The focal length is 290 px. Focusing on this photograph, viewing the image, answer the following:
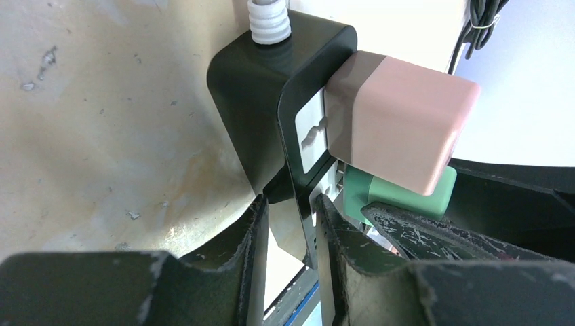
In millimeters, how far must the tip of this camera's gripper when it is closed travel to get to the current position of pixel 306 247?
28

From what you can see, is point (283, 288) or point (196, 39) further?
point (283, 288)

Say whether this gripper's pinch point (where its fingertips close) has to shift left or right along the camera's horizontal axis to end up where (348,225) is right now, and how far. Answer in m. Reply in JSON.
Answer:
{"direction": "right", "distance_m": 0.019}

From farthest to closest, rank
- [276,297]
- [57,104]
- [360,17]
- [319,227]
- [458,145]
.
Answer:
1. [458,145]
2. [276,297]
3. [360,17]
4. [319,227]
5. [57,104]

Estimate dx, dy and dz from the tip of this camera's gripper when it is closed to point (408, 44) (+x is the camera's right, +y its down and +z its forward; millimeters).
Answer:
(104, -125, 110)

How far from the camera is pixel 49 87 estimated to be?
0.065 m

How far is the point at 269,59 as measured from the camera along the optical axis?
0.297 feet

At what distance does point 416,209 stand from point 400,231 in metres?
0.012

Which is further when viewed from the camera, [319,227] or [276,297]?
[276,297]

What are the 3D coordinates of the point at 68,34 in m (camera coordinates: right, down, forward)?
(-0.050, -0.028, 0.064)

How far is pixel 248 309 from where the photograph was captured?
78mm

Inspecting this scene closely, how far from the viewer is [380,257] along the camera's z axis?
73mm

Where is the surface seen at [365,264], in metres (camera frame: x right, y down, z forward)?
(0.016, 0.023, 0.066)

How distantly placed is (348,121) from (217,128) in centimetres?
4.9

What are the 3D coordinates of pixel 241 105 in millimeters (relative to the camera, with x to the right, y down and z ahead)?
(-17, -19, 95)

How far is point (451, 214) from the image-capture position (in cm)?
15.6

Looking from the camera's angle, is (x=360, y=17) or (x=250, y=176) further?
(x=360, y=17)

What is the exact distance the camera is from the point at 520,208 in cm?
13.1

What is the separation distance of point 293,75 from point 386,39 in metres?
0.156

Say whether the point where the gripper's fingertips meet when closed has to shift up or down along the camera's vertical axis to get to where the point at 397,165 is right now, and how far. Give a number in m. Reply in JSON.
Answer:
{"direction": "up", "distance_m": 0.018}

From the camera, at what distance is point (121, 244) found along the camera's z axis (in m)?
0.099

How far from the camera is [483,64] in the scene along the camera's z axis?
57.1 cm

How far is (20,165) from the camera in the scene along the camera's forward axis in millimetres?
67

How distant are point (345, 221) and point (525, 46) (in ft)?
2.031

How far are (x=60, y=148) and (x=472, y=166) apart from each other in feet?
0.508

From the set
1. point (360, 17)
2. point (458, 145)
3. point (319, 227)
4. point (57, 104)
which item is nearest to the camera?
point (57, 104)

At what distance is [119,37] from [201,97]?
0.032m
